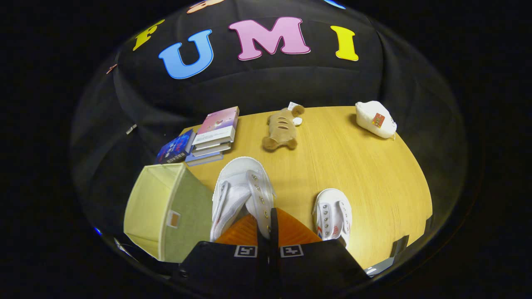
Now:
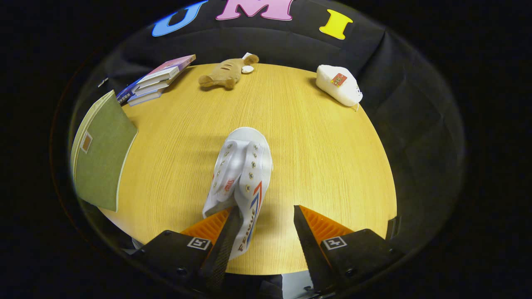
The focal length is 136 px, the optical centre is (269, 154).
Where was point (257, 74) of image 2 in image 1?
[305, 124]
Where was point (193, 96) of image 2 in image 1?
[262, 159]
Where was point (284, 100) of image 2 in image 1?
[341, 151]
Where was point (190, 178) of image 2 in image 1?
hidden
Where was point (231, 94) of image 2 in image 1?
[296, 154]
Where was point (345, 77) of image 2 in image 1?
[383, 117]
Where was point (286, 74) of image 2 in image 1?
[328, 118]
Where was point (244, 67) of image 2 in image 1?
[294, 119]
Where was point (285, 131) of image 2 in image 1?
[352, 180]
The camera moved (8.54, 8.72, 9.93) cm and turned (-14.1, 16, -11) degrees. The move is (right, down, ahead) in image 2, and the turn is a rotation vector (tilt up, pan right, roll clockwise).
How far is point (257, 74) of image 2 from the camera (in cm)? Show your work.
In image 1: (305, 124)
Lens distortion: too large to triangulate
Depth ≈ 42.4 cm
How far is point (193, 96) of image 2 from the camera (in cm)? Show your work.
In image 1: (262, 159)
Lens distortion: too large to triangulate
Depth ≈ 33.2 cm
